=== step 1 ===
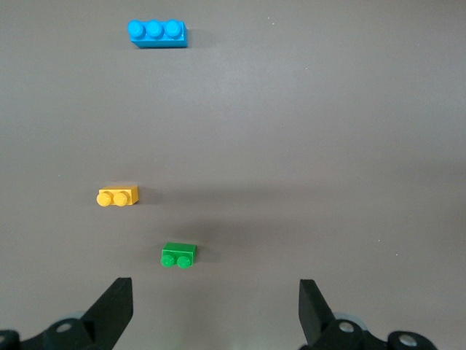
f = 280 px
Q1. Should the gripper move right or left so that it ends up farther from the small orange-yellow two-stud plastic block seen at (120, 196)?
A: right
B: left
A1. A: right

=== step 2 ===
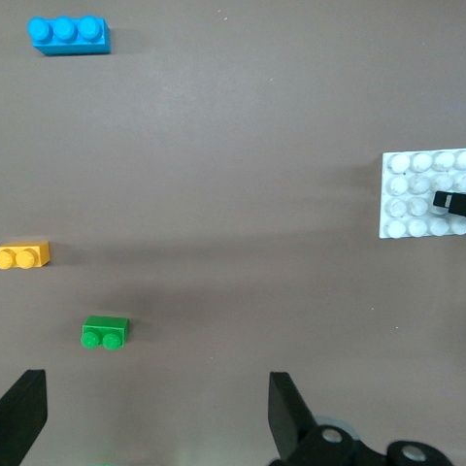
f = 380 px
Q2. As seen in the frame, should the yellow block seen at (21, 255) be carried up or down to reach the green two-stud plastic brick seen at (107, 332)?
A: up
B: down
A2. B: down

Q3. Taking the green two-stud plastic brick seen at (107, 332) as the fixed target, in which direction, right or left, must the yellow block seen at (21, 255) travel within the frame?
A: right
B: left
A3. A: right

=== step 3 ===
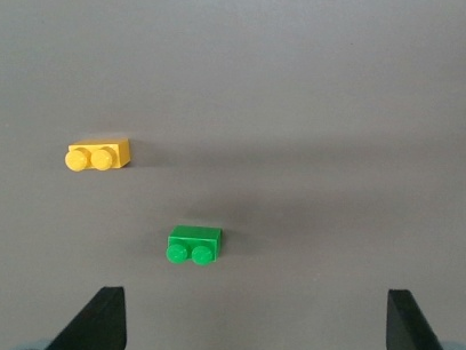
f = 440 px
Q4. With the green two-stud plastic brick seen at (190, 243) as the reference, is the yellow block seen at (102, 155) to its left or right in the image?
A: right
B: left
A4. B: left

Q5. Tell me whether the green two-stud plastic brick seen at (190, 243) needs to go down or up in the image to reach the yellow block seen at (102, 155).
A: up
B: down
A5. A: up

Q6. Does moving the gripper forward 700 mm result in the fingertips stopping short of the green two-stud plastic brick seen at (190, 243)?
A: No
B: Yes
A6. A: No

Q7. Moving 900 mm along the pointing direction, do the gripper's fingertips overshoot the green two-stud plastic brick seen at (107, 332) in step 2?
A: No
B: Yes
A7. B: Yes

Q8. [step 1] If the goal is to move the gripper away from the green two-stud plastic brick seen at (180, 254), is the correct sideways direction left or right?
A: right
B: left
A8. A: right

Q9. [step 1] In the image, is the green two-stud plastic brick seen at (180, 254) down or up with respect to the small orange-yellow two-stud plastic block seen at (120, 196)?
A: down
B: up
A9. A: down

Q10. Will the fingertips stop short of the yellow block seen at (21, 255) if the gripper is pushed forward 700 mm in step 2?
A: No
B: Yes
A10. A: No

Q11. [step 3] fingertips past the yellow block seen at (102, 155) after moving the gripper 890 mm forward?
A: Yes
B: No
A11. A: Yes

